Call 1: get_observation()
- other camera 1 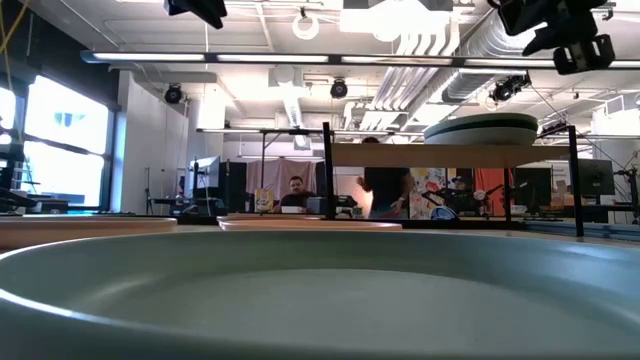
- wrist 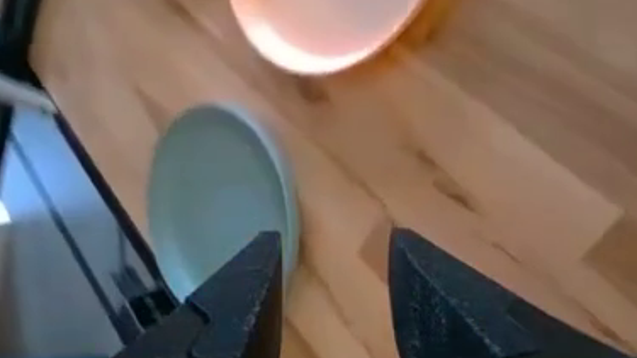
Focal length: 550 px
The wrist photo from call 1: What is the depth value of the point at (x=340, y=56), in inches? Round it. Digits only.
14
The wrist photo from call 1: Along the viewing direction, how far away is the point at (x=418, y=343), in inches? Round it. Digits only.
3
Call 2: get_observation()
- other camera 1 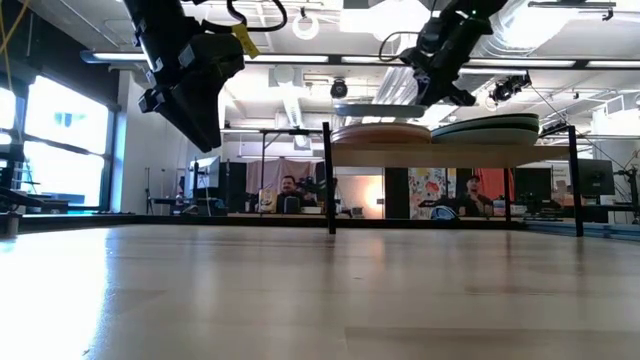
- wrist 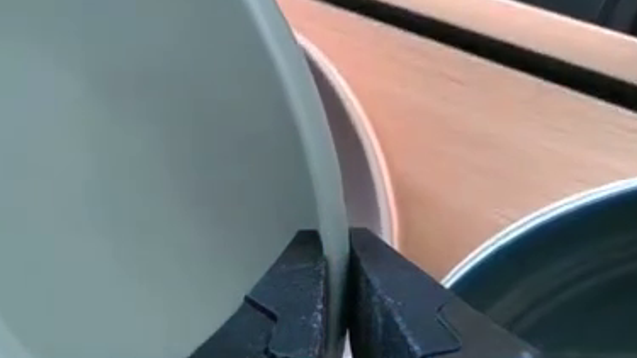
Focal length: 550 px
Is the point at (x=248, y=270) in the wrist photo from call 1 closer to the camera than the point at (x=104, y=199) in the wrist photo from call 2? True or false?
true
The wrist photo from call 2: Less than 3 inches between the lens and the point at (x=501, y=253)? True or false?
false
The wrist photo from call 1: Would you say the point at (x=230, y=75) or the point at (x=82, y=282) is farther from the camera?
point at (x=82, y=282)
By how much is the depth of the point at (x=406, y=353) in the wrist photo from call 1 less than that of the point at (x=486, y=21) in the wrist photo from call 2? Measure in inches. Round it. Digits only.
9
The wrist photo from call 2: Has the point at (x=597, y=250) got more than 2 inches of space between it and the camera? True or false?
true
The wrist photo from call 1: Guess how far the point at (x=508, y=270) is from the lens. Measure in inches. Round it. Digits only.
13
